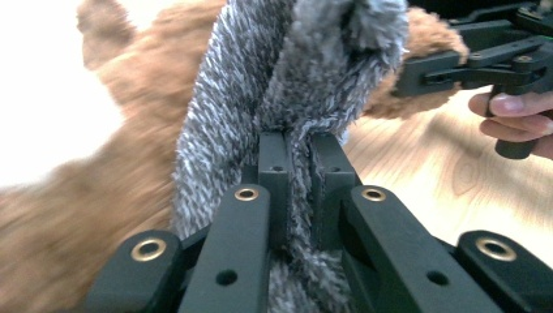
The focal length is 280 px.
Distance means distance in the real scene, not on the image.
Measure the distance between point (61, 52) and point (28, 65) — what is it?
27 millimetres

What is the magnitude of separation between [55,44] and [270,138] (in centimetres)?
26.3

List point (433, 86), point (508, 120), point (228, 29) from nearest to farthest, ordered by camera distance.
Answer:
point (228, 29), point (433, 86), point (508, 120)

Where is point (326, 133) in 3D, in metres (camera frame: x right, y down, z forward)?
(0.019, -0.009, 0.107)

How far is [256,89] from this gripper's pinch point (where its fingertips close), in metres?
0.025

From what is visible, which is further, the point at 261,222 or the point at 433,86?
the point at 433,86

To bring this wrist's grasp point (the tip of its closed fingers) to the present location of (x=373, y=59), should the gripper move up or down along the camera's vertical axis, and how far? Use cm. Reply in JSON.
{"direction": "up", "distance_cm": 2.8}

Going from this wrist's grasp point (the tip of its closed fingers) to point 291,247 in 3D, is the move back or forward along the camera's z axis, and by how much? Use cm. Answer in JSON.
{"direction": "back", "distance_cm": 1.9}

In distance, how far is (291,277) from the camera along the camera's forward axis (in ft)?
0.286

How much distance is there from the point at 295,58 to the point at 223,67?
1.24 inches

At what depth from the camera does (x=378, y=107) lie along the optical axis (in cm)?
19.1

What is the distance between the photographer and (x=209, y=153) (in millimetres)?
106

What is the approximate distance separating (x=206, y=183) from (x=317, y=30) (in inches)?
2.52

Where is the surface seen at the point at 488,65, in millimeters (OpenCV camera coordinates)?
(121, -52, 160)

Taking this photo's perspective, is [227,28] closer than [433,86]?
Yes

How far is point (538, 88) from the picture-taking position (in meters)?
0.164

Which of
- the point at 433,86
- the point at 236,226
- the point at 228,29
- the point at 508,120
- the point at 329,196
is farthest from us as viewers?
the point at 508,120

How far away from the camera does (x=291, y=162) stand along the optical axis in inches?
3.70

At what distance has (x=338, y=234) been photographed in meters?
0.085

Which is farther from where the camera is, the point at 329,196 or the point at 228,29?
the point at 228,29

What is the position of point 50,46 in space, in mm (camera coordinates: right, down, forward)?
(-200, -98, 249)

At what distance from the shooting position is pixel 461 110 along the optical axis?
0.998 feet

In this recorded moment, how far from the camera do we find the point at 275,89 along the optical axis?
0.102 meters

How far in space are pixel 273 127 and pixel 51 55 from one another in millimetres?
248

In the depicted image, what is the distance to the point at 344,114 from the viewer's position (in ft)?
0.345

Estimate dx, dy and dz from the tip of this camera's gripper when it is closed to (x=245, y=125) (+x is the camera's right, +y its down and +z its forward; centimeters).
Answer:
(-1.7, -0.8, 0.6)

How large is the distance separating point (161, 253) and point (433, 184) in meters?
0.238
